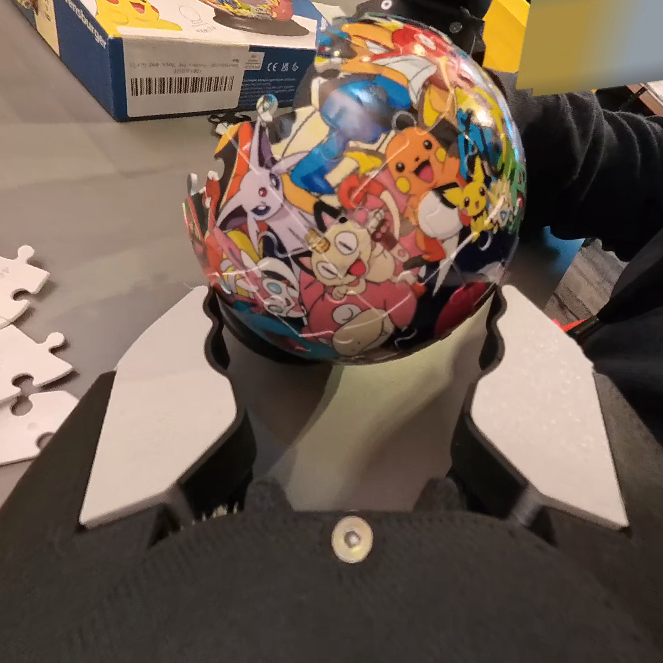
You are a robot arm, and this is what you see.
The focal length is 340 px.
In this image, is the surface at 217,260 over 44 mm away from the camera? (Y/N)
Y

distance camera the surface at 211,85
212 mm

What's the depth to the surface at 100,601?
48 mm

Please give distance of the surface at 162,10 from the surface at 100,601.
261 mm

